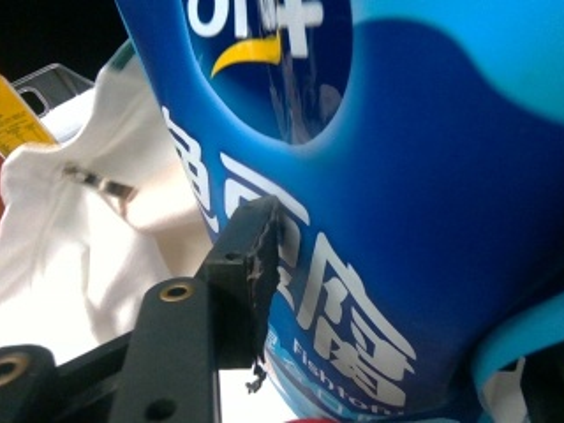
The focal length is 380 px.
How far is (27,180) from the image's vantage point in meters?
0.20

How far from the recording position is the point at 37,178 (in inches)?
8.23

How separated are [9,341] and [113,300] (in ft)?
0.15

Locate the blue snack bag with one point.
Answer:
[471,177]

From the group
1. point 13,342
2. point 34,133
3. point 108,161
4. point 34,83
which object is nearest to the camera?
point 13,342

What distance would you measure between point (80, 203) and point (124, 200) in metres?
0.02

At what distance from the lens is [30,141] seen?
0.38m

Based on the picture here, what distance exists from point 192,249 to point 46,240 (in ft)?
0.27

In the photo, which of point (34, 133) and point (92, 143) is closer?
point (92, 143)

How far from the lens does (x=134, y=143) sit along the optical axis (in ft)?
0.73

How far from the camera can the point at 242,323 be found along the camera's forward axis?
0.259 ft

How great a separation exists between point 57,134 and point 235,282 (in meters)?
0.48

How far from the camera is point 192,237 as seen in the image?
26.3 cm

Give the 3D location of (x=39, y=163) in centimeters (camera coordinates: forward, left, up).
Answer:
(20.7, 12.4, 2.5)

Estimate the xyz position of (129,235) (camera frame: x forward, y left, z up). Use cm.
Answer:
(21.5, 8.2, -1.3)

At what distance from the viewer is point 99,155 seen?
221mm

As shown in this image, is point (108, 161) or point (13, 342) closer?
point (13, 342)

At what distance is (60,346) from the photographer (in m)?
0.20
